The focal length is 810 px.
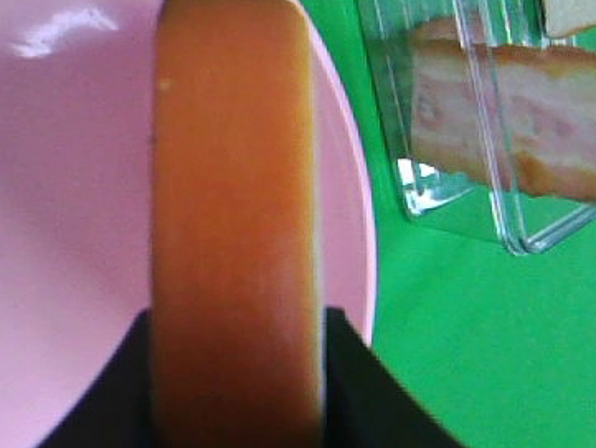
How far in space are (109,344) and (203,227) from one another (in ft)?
0.437

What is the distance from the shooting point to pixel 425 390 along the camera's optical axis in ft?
0.988

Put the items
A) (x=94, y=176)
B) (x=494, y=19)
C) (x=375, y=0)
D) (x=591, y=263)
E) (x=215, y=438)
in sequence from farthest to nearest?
(x=591, y=263) > (x=494, y=19) > (x=375, y=0) > (x=94, y=176) > (x=215, y=438)

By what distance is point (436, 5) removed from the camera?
250mm

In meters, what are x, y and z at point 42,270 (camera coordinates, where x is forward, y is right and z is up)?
(0.195, -0.062, -0.011)

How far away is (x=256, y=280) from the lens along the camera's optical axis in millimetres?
86

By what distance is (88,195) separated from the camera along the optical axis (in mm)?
203

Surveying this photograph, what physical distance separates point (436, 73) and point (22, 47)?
0.427ft

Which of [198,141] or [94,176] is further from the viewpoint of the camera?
[94,176]

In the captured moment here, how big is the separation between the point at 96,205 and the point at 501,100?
0.394 feet

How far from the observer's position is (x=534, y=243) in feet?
0.852

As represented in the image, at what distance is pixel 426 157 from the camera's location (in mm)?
275

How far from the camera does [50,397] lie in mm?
200

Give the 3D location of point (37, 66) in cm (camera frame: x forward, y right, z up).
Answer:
(18.9, -6.2, 3.7)

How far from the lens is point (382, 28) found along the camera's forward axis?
26.8 cm

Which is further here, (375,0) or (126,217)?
(375,0)

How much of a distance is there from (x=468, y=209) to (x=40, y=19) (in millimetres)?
147

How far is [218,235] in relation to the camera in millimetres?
85

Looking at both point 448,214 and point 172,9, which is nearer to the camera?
point 172,9

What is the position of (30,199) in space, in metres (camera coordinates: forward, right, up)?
(0.192, -0.064, 0.006)

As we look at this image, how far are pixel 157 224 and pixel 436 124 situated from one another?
192 mm

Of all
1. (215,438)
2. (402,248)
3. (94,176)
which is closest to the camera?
(215,438)

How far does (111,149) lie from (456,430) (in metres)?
0.177
